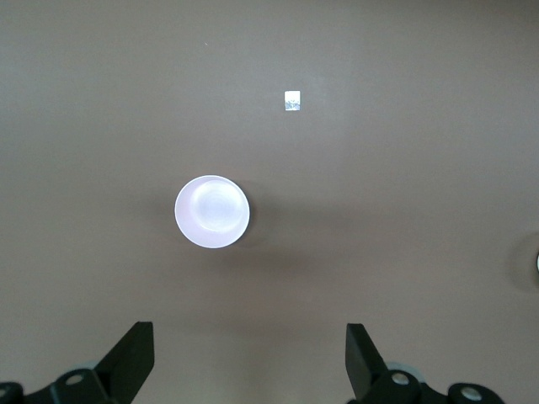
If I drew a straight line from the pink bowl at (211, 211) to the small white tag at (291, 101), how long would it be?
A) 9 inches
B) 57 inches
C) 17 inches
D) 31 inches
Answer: A
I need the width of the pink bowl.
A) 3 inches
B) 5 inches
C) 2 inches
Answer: B
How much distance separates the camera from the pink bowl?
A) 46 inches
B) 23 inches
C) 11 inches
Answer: B
